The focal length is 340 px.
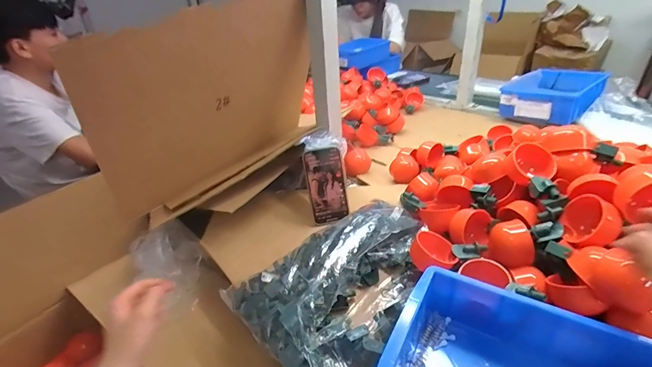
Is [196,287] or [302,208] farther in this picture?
[302,208]

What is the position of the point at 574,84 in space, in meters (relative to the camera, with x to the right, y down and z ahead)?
(0.839, -0.334, 1.129)

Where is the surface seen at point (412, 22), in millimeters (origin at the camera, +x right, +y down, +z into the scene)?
(677, -1260, 2625)

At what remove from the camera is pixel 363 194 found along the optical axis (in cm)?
72.6

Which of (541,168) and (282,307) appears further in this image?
(541,168)

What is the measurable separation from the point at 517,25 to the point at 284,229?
217.2 cm

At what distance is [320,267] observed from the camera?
48.2 cm

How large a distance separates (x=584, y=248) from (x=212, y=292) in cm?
57.9

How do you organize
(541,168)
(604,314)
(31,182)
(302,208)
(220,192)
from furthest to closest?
(31,182) → (302,208) → (220,192) → (541,168) → (604,314)

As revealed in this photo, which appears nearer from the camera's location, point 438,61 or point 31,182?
point 31,182

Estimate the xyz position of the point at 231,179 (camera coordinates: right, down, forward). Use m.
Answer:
(-0.179, -0.008, 0.636)

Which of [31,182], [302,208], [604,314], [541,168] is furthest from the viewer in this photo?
[31,182]

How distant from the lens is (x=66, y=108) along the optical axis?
45.75 inches

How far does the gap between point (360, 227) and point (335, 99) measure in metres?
0.30

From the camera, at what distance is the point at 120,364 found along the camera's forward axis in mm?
364

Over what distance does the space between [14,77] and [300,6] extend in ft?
3.38

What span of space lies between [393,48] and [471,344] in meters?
1.46

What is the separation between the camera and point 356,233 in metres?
0.52

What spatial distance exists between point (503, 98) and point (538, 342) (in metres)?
0.83

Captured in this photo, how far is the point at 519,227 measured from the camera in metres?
0.46

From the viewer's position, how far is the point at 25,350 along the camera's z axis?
25.20 inches

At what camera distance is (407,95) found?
1.21 m

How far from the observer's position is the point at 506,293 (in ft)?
1.30
